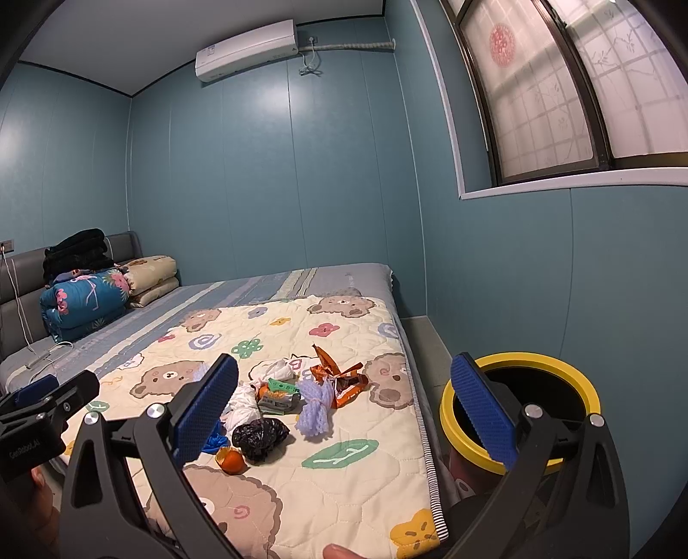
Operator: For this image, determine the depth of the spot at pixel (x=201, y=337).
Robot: Approximately 0.785 m.
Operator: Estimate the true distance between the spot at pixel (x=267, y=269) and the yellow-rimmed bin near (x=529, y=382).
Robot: ~1.896 m
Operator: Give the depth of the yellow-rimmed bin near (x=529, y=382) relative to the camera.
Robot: Looks like 0.386 m.
